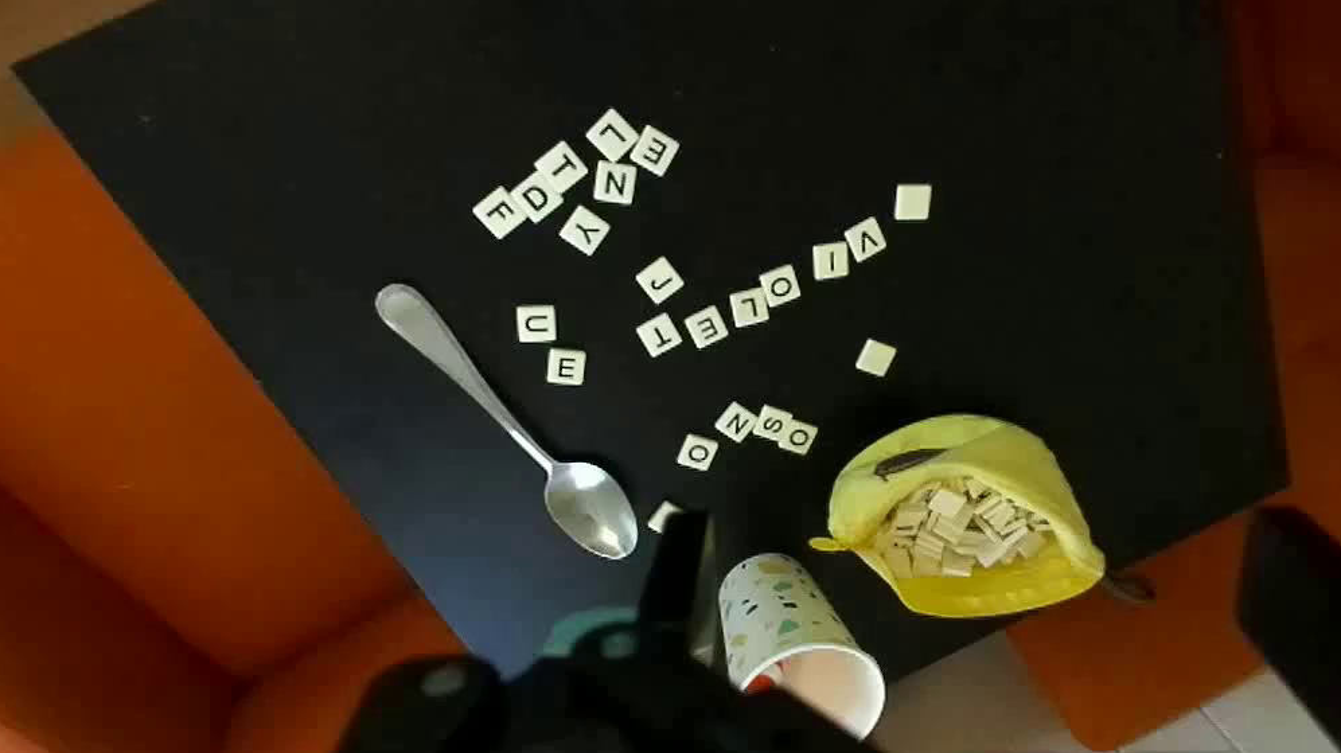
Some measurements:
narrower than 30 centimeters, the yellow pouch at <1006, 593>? Yes.
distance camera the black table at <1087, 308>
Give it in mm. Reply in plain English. The camera sees the black table at <1087, 308> at a depth of 603 millimeters.
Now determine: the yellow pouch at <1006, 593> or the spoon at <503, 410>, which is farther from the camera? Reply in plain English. Of the pair the yellow pouch at <1006, 593> and the spoon at <503, 410>, the one farther out is the yellow pouch.
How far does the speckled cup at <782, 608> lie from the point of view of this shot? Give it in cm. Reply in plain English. The depth of the speckled cup at <782, 608> is 55.7 centimeters.
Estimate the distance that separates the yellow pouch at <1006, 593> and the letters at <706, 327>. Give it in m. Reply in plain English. The actual distance between the yellow pouch at <1006, 593> and the letters at <706, 327> is close to 0.259 meters.
